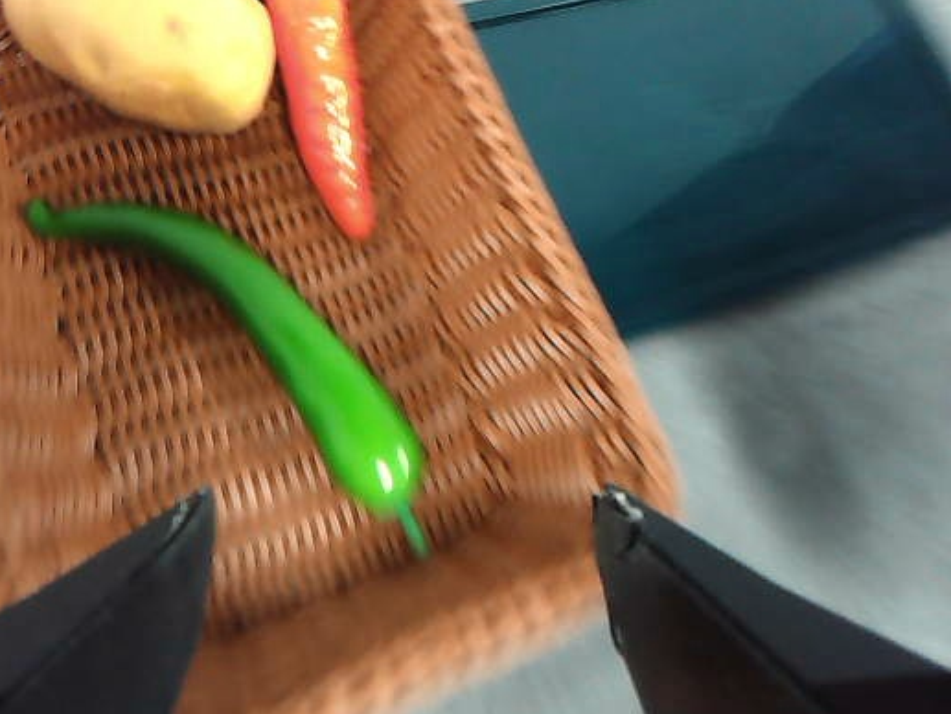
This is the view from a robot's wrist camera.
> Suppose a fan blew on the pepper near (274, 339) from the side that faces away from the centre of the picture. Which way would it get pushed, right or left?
right
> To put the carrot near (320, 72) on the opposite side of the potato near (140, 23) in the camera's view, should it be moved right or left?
left
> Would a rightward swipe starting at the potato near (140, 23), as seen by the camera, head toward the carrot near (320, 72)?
yes
